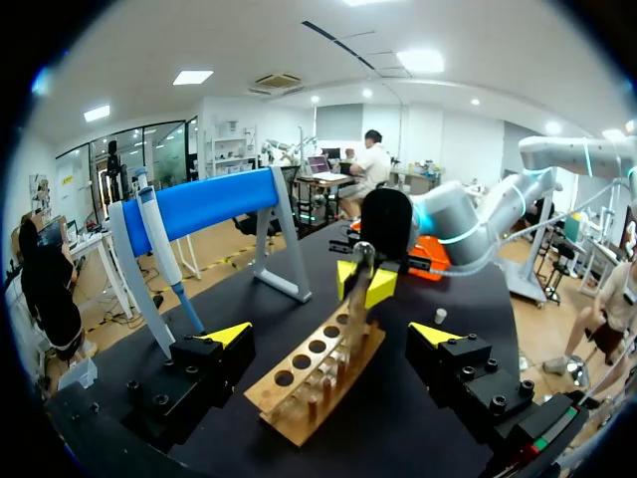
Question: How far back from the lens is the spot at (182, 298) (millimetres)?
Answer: It's 215 mm away.

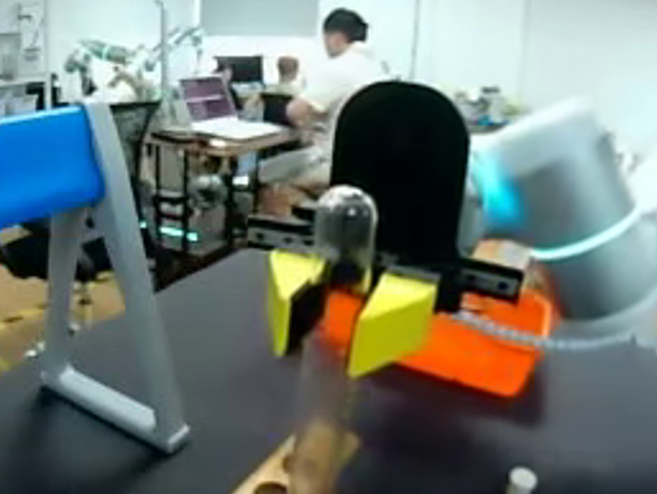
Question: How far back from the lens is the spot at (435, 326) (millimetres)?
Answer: It's 542 mm away.

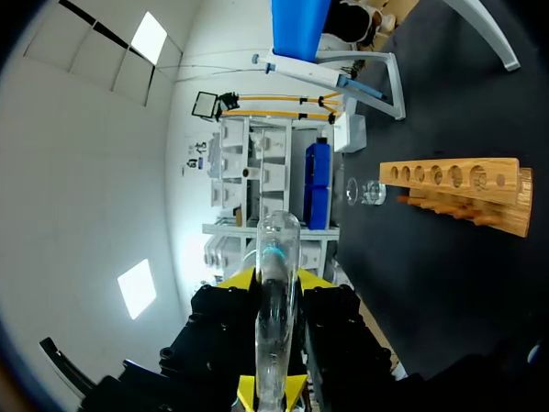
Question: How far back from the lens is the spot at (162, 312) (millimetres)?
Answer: It's 2207 mm away.

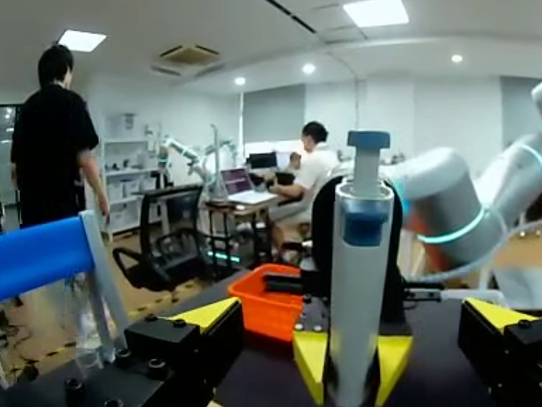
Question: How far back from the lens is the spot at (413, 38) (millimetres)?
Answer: It's 2974 mm away.

